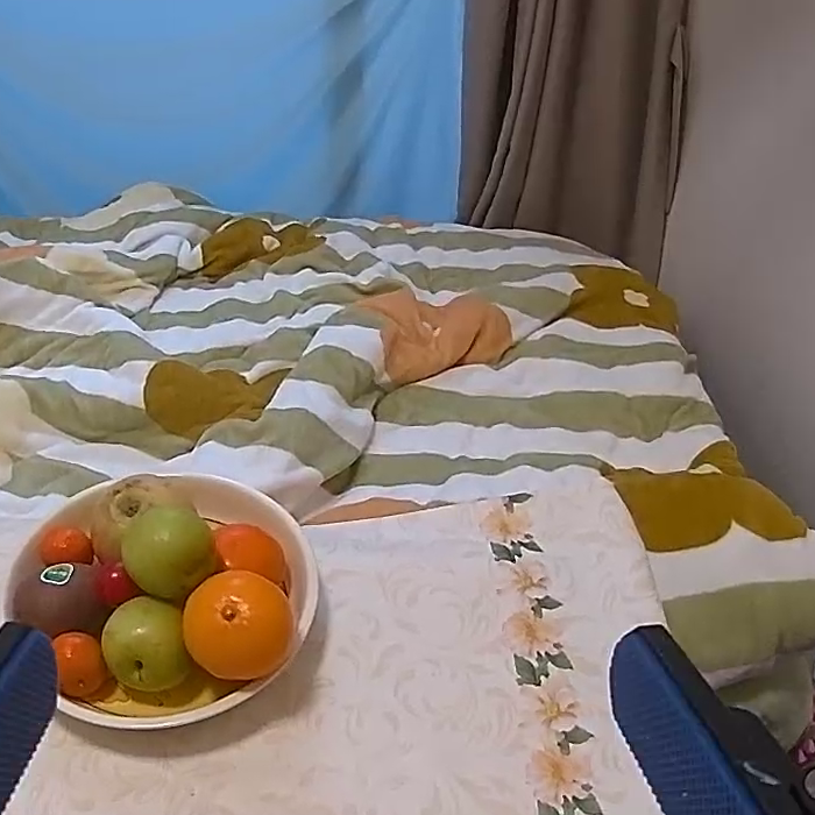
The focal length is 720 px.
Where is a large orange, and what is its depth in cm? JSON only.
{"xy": [240, 622], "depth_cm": 35.8}
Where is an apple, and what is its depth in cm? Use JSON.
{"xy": [142, 643], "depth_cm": 36.7}
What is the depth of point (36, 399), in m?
0.87
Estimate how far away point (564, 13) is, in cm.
114.6
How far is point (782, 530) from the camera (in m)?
0.59
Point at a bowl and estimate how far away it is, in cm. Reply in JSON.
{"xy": [226, 502], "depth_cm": 49.0}
